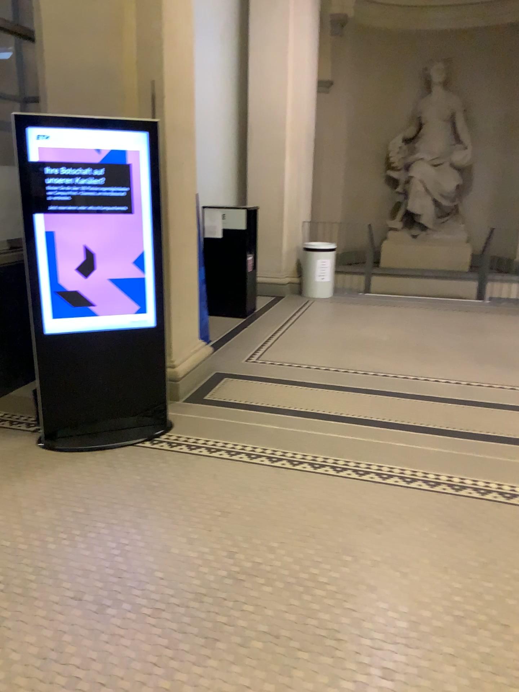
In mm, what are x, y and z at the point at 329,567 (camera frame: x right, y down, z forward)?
(290, 932, 2332)

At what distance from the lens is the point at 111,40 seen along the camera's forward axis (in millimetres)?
3465

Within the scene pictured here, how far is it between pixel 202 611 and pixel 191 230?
2.80 m

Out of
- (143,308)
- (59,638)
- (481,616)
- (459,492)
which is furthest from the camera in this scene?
(143,308)

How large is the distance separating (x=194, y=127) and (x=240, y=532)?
3431mm

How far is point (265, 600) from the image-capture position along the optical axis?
2148 millimetres

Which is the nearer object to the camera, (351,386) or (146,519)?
(146,519)

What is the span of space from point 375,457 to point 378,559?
96 cm

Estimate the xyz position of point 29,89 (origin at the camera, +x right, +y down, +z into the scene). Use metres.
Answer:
(-1.50, -1.64, 3.77)

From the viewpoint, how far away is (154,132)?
329 centimetres

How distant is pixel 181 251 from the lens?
410 centimetres

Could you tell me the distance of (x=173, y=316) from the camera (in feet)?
13.5

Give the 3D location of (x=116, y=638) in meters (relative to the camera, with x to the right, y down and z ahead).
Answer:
(-0.48, 1.02, 1.96)

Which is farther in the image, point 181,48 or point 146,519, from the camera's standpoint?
point 181,48

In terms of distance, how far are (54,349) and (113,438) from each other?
626 mm

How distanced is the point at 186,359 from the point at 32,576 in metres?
2.24

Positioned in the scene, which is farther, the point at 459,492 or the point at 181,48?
the point at 181,48

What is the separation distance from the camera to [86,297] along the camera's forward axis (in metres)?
3.29

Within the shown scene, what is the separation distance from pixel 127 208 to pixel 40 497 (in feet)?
5.25

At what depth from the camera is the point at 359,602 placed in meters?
2.14

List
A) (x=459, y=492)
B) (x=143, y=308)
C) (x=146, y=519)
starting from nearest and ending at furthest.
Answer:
(x=146, y=519)
(x=459, y=492)
(x=143, y=308)

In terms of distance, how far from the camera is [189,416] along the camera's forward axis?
149 inches

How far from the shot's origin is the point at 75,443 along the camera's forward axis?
3.32 meters
